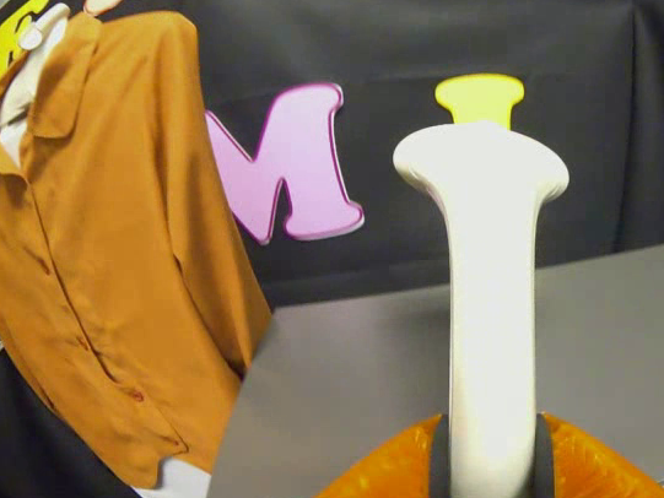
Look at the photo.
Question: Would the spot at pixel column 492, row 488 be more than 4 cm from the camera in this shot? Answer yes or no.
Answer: Yes

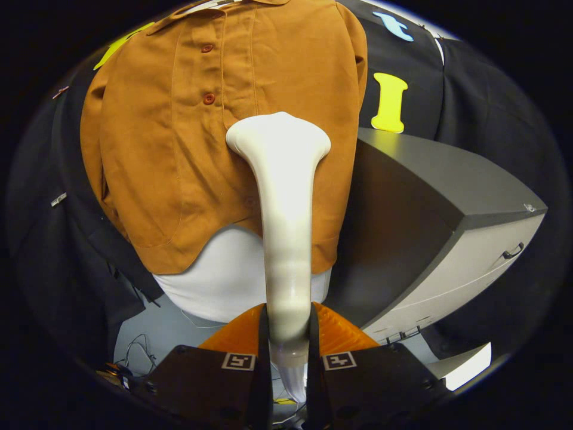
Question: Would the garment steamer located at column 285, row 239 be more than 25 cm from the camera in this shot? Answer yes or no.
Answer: No

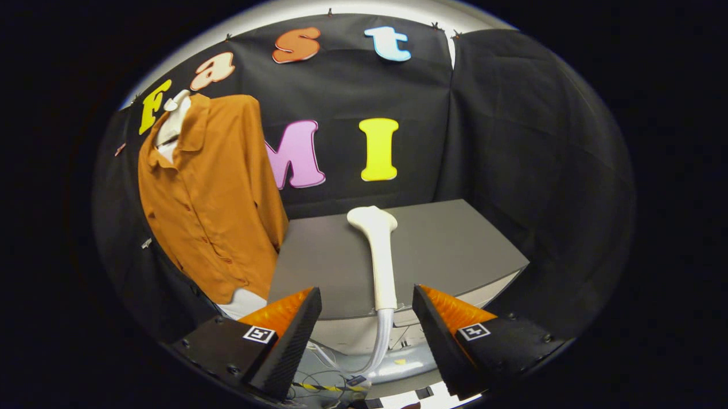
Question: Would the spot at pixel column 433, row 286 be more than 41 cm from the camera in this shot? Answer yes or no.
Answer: No

